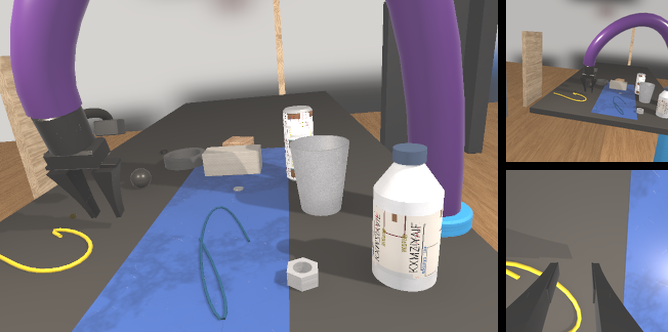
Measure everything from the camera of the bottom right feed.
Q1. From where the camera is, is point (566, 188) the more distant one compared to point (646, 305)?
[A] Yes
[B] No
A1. [B]

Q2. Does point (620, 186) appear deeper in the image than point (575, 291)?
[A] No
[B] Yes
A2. [A]

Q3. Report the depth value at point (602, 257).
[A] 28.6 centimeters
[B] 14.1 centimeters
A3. [B]

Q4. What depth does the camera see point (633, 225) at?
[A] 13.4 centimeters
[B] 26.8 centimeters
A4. [A]

